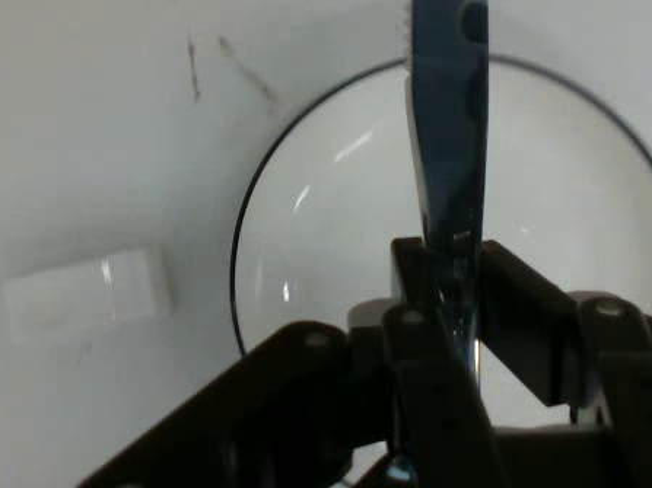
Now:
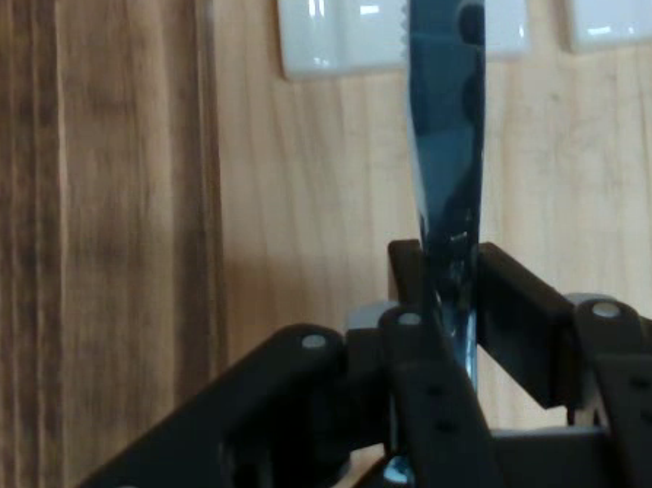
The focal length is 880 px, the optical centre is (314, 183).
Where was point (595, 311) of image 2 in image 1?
on the gripper
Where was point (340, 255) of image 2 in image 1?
out of view
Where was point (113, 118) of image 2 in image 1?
out of view
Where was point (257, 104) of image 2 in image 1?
out of view
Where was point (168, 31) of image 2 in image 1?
out of view
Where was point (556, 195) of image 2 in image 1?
out of view
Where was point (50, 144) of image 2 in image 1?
out of view
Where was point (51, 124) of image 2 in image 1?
out of view
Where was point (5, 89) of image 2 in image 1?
out of view
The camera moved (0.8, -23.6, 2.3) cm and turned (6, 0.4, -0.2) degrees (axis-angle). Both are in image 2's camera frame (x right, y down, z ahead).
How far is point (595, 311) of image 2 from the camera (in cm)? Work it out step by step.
In image 1: it moves with the camera, so can't triangulate
Depth ~ 14.9 cm
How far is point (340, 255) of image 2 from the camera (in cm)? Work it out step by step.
In image 1: out of view, so can't triangulate
Depth ~ 37.8 cm
